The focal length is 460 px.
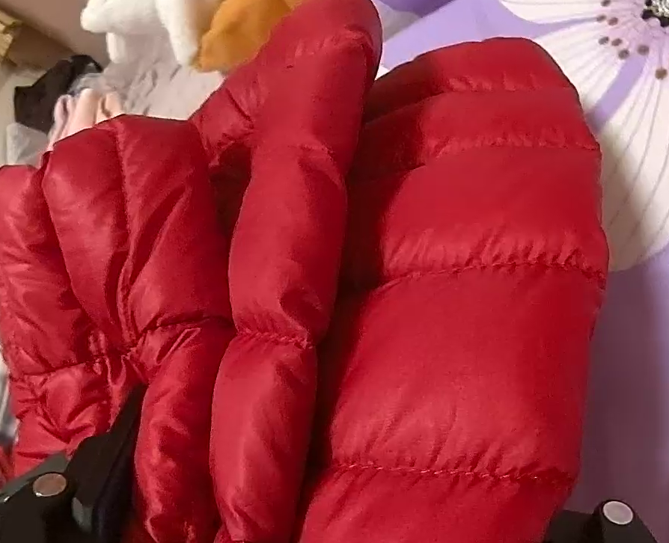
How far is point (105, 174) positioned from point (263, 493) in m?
0.078

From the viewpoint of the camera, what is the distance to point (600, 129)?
15.8 centimetres

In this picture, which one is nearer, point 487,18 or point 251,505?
point 251,505

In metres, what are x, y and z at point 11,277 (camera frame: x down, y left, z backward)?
(0.002, 0.088, -0.104)

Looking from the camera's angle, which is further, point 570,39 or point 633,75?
point 570,39

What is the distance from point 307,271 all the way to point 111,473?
5.2 centimetres

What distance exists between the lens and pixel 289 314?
0.074m

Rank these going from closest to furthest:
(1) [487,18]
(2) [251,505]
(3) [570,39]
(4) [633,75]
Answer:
(2) [251,505] → (4) [633,75] → (3) [570,39] → (1) [487,18]

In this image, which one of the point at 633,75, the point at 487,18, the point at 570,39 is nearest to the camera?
the point at 633,75

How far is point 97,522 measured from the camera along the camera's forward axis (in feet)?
0.207

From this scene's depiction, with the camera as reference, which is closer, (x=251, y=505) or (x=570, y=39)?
(x=251, y=505)

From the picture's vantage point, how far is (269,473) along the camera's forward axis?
0.222ft

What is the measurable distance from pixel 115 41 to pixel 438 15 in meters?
0.426

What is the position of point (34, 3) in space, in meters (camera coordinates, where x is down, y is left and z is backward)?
(-0.922, 0.967, -1.107)

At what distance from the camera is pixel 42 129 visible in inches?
44.19

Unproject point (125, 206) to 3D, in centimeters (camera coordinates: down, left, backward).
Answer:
(-1.5, 4.7, -9.7)

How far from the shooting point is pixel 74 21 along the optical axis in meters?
1.191

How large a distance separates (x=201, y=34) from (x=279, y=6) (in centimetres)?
8.4

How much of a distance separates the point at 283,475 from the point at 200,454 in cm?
1.9

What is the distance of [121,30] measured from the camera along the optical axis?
475 millimetres

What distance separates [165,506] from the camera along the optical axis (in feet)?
0.231

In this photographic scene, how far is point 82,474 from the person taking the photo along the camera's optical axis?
7.2cm

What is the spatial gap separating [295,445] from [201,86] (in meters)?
0.534
